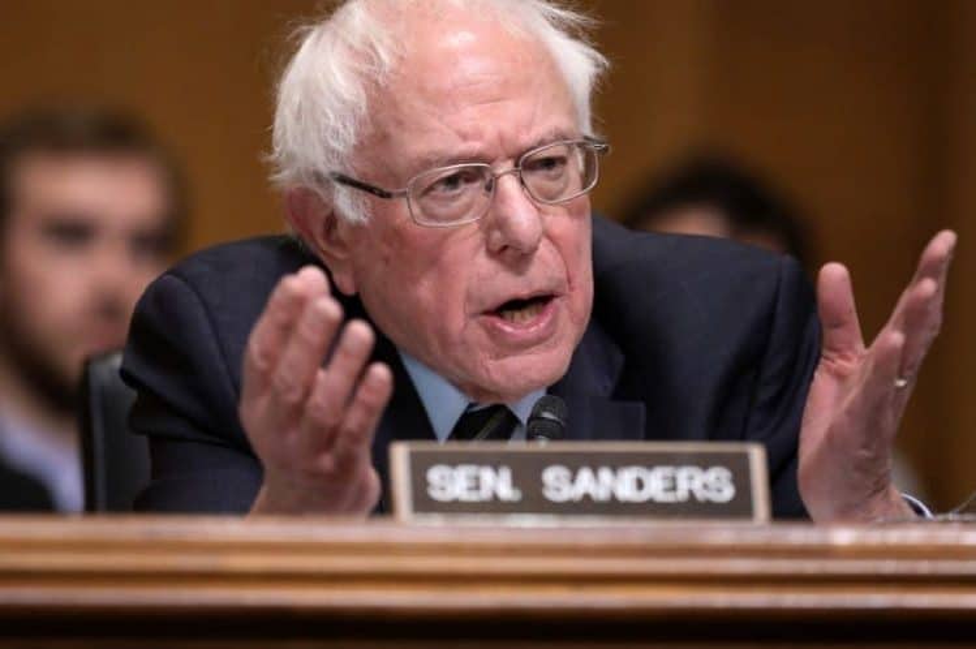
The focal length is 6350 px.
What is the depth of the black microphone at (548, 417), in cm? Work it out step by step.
Edge pixels: (546, 393), (546, 441)
True span parallel to the image plane ≈ 2.8 cm
Span in pixels = 441 - 393 = 48 px
Distance = focal length · true span / span in pixels = 6350 · 2.8 / 48 = 370.4 cm
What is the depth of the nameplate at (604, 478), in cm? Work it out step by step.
Edge pixels: (391, 482), (769, 482)
True span parallel to the image plane ≈ 20.7 cm
Span in pixels = 769 - 391 = 378 px
Distance = focal length · true span / span in pixels = 6350 · 20.7 / 378 = 347.7 cm
